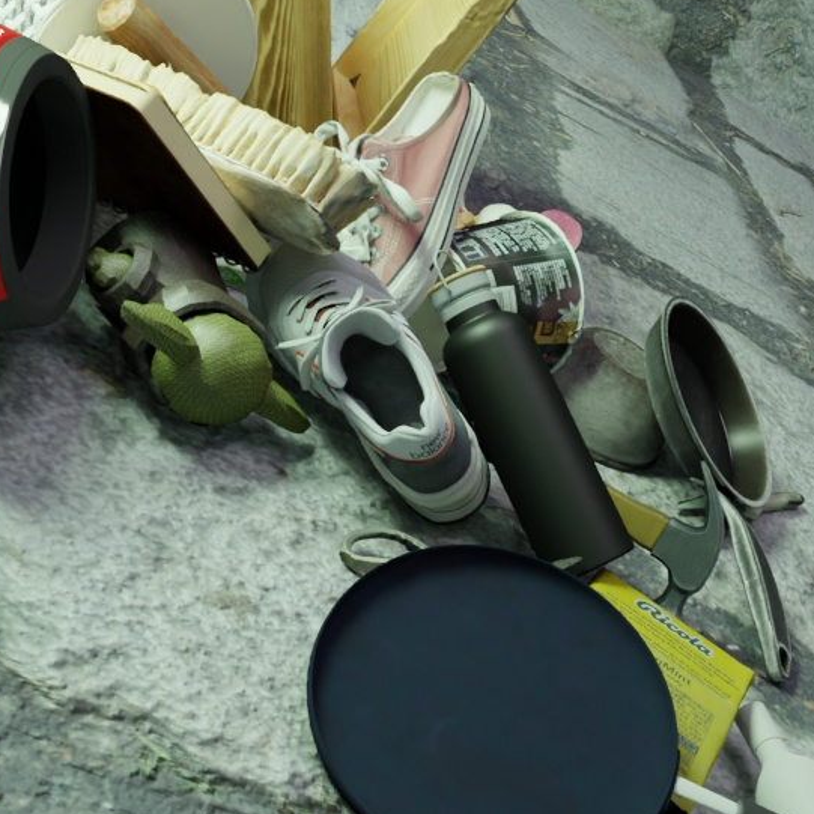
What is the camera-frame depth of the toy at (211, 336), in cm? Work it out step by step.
Opposite edges: (142, 214), (285, 430)
Actual size parallel to the image plane ≈ 16.1 cm
Size in the image = √((285 - 142)² + (430 - 214)²) = 259 px
Focal length ≈ 1380 px
Distance from the camera = focal length · actual size / size in the image = 1380 · 16.1 / 259 = 85.8 cm
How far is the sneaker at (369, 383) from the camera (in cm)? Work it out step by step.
Opposite edges: (270, 255), (487, 499)
Actual size parallel to the image plane ≈ 20.8 cm
Size in the image = √((487 - 270)² + (499 - 255)²) = 327 px
Distance from the camera = focal length · actual size / size in the image = 1380 · 20.8 / 327 = 87.8 cm
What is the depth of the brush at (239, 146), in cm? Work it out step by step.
Opposite edges: (77, 40), (351, 222)
Actual size parallel to the image plane ≈ 22.0 cm
Size in the image = √((351 - 77)² + (222 - 40)²) = 329 px
Distance from the camera = focal length · actual size / size in the image = 1380 · 22.0 / 329 = 92.3 cm
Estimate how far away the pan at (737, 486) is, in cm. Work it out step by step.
Opposite edges: (647, 335), (791, 671)
Actual size parallel to the image plane ≈ 28.9 cm
Size in the image = √((791 - 647)² + (671 - 335)²) = 366 px
Distance from the camera = focal length · actual size / size in the image = 1380 · 28.9 / 366 = 109.0 cm
